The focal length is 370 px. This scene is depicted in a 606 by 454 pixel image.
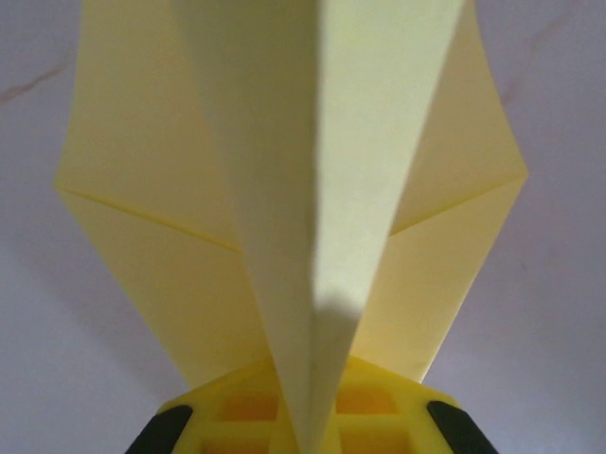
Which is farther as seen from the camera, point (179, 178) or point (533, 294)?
point (533, 294)

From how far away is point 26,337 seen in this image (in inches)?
4.34

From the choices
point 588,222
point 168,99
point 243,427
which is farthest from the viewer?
point 588,222

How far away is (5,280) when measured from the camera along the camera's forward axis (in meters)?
0.107

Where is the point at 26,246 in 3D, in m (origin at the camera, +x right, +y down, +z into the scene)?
(-0.079, 0.006, 0.105)

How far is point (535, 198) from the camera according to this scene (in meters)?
0.113

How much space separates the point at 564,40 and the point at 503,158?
0.122ft

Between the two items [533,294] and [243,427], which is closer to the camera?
[243,427]

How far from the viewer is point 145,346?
113mm

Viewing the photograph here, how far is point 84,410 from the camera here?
116mm

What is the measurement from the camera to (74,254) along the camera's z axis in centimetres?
10.7

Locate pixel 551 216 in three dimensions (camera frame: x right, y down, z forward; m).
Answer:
(0.077, -0.003, 0.115)

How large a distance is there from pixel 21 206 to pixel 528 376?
6.56 inches

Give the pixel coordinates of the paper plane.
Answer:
(312,189)

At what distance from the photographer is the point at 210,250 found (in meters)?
0.096

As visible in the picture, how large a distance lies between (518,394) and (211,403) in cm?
11.1

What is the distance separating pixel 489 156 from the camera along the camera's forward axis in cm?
10.7

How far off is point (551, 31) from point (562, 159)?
37mm
